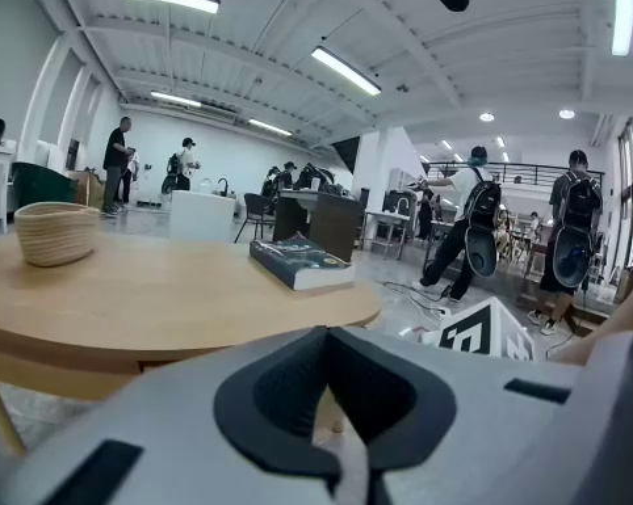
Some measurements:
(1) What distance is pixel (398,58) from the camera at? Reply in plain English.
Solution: From the lens, pixel (398,58) is about 180.2 cm away.
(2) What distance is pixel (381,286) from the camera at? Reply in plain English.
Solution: From the lens, pixel (381,286) is about 193.5 cm away.
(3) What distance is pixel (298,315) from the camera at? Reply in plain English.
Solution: From the lens, pixel (298,315) is about 30.3 cm away.
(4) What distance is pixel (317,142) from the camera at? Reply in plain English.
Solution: From the lens, pixel (317,142) is about 457.9 cm away.
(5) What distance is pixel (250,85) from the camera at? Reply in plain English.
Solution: From the lens, pixel (250,85) is about 313.0 cm away.
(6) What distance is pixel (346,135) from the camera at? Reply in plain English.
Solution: From the lens, pixel (346,135) is about 417.8 cm away.
